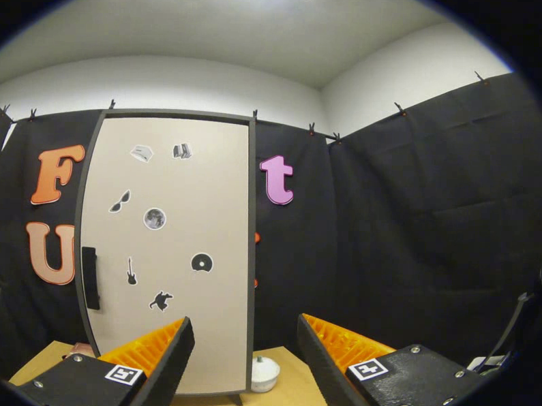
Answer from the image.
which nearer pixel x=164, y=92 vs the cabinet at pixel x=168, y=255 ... the cabinet at pixel x=168, y=255
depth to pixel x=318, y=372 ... 88 millimetres
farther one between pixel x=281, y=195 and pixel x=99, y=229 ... pixel x=281, y=195
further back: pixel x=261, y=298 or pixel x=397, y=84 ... pixel x=397, y=84
